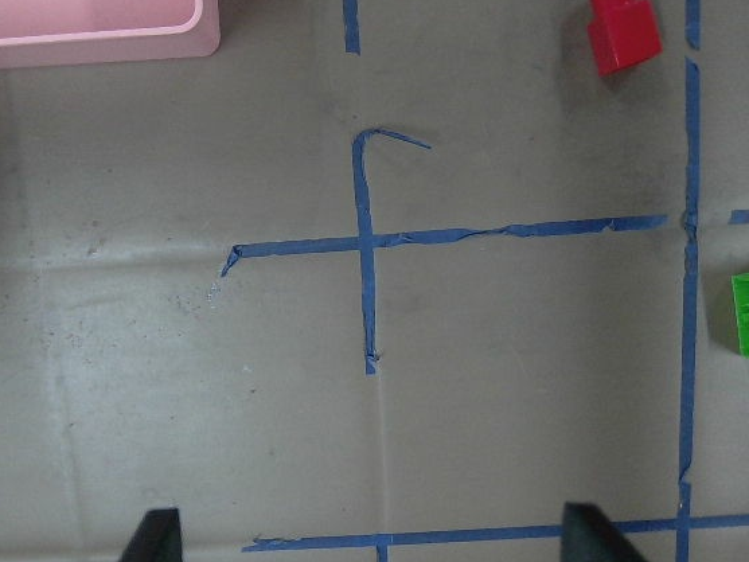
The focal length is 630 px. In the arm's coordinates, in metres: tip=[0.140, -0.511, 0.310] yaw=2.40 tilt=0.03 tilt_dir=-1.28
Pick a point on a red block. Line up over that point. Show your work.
Red block: pixel (623, 27)
Where the gripper would land: (351, 331)
Gap right in the image ~ 0.180 m
Gap up in the image ~ 0.203 m
Image right, in the arm's axes = (cos(yaw), sin(yaw)) = (cos(2.40), sin(2.40)) = (-0.737, 0.675)
Image up, in the arm's axes = (-sin(yaw), cos(yaw)) = (-0.675, -0.737)
Move = gap right * image right + gap up * image up = 0.180 * (-0.737, 0.675) + 0.203 * (-0.675, -0.737) = (-0.270, -0.028) m
Goal = tip + move = (0.140, -0.511) + (-0.270, -0.028) = (-0.130, -0.539) m
Distance to move = sqrt((-0.270)**2 + (-0.028)**2) = 0.271 m
Lined up to begin with (within 0.02 m)? 0.271 >= 0.02, so no
